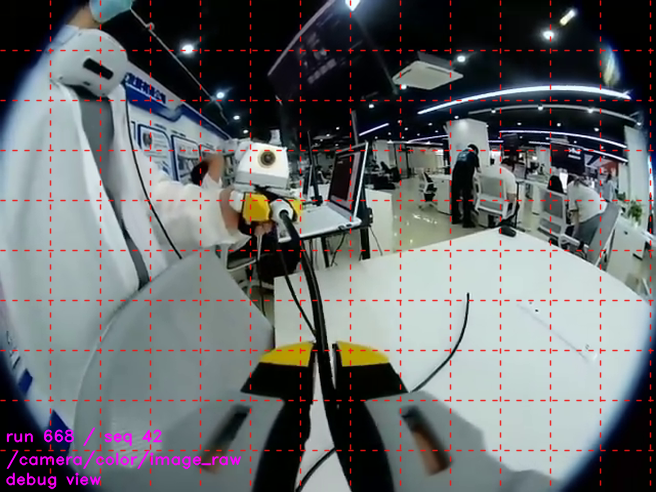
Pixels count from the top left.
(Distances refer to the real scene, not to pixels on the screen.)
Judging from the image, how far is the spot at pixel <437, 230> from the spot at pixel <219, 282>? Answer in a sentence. It's about 3350 millimetres.
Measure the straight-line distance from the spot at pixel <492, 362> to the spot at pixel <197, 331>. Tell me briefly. Straight line: 500 millimetres.
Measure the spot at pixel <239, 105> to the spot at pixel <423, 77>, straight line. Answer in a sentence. It's about 3414 millimetres.
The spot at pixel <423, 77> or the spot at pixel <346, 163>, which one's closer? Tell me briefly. The spot at pixel <346, 163>, by the look of it.
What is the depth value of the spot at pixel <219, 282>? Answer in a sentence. The depth is 366 millimetres.
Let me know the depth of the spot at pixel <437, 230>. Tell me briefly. 3092 millimetres.
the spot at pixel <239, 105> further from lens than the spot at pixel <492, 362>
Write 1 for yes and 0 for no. 1
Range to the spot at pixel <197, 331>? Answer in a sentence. The spot at pixel <197, 331> sits about 263 millimetres away.
